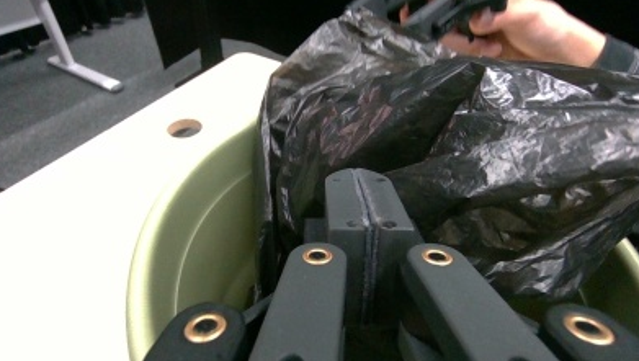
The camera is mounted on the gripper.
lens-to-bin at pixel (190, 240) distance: 18.0 centimetres
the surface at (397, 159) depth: 16.4 centimetres
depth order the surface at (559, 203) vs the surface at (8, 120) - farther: the surface at (8, 120)
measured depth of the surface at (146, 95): 170.2 centimetres
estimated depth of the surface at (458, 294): 6.1 centimetres
